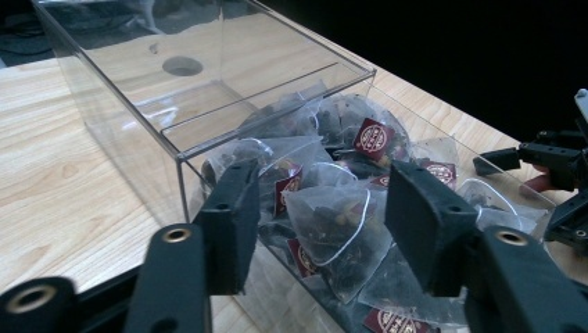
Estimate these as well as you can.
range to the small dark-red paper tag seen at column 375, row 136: 18 cm.
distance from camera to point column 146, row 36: 27 cm.
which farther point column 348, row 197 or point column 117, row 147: Point column 117, row 147.
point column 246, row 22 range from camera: 29 cm.
